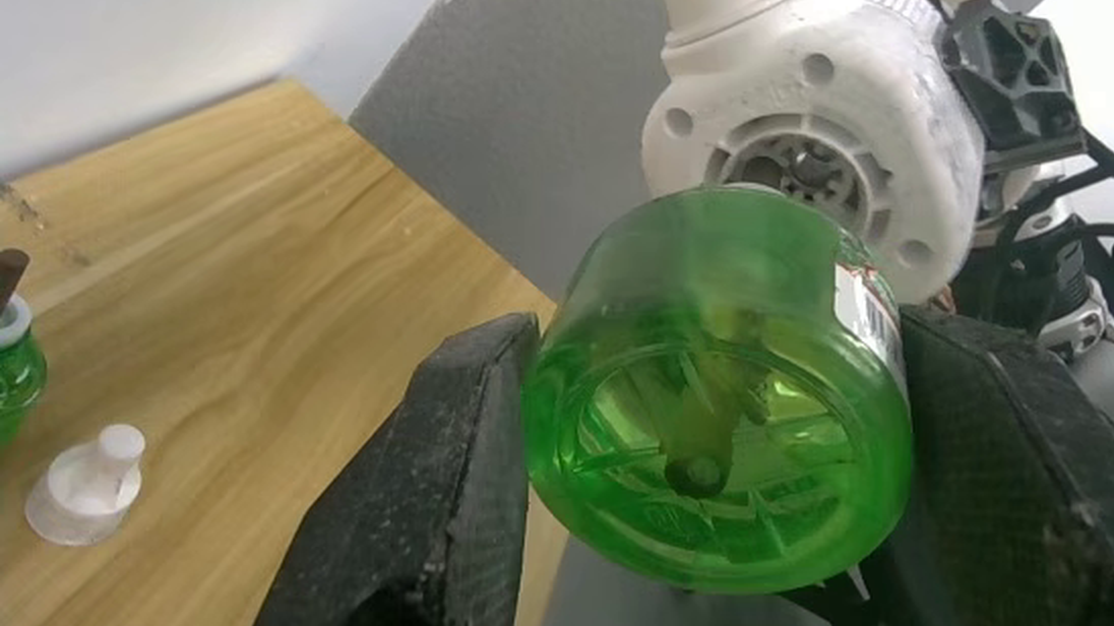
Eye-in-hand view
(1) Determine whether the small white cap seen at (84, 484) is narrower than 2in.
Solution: yes
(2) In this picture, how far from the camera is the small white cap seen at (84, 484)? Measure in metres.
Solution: Approximately 0.25m.
